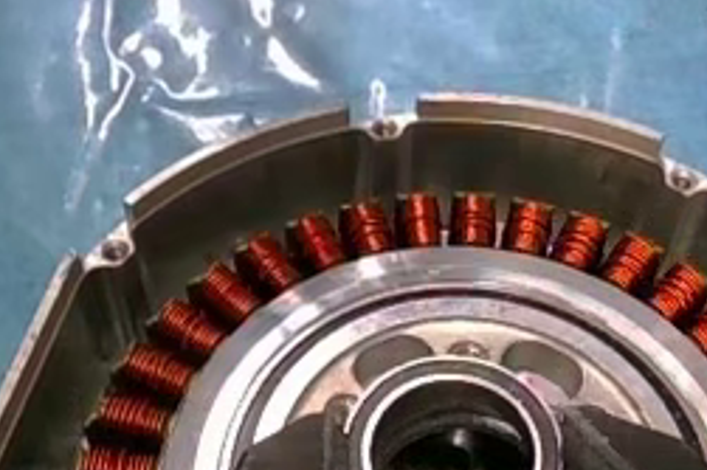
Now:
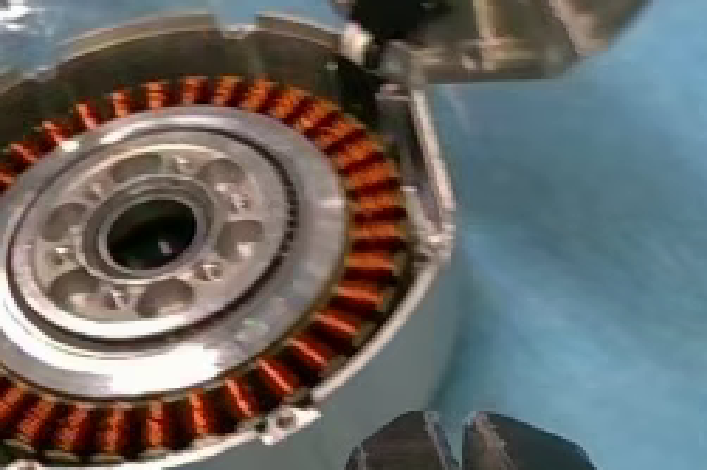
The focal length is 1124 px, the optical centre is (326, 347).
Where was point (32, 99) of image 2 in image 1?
[351, 155]
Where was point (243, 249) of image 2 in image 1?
out of view
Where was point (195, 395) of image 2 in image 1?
out of view
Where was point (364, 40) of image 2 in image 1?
out of view
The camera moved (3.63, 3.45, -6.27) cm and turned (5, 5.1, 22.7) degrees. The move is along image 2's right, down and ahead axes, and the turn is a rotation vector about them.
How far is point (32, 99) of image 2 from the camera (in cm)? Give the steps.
In image 1: (351, 155)
Lens distortion: small
Without the rotation = (351, 155) rotated by (-5, -5.1, -22.7) degrees = (197, 276)
Shift in y = 276 - 99 = 177 px
Pixels from centre = 276 - 347 = -71 px
Depth = (focal length * move down - pixels from centre * move ahead) / shift = (1124 * 3.45 - (-71) * (-6.27)) / 177 = (3877.8 - 445.17) / 177 = 3432.63 / 177 = 19.4 cm
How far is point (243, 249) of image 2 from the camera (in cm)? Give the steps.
In image 1: out of view, so can't triangulate
Estimated depth ≈ 16.9 cm
